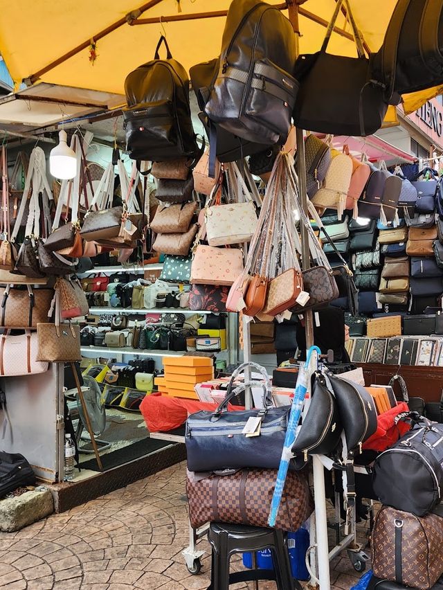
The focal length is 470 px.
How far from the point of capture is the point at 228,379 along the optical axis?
3.16m

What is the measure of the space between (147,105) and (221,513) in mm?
2037

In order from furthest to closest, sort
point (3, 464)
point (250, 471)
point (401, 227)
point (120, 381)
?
point (120, 381)
point (401, 227)
point (3, 464)
point (250, 471)

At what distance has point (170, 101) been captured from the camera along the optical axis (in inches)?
96.3

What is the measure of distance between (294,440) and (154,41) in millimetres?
2424

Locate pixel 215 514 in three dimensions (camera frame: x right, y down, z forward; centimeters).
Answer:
(-3, 102, 219)

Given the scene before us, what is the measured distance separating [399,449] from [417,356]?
2585mm

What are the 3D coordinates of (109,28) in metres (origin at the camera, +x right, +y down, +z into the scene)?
(-0.62, -1.48, 2.61)

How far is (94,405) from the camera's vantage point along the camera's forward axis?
4.70 meters

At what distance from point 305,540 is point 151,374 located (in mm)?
4270

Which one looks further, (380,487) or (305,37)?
(305,37)

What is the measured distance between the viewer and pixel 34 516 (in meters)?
3.50

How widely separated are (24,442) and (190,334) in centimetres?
262

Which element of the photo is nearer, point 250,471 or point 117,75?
point 250,471

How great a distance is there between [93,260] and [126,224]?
3.97 metres

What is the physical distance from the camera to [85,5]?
2.41 metres

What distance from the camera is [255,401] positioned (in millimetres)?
2684

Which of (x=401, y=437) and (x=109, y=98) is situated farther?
(x=109, y=98)

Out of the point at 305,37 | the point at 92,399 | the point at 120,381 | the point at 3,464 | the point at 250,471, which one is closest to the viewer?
the point at 250,471

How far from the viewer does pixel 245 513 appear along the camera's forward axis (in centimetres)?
212

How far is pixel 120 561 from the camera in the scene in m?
2.91

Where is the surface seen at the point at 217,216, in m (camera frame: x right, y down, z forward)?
(-0.02, -0.41, 2.43)

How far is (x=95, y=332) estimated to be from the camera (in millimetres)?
7418
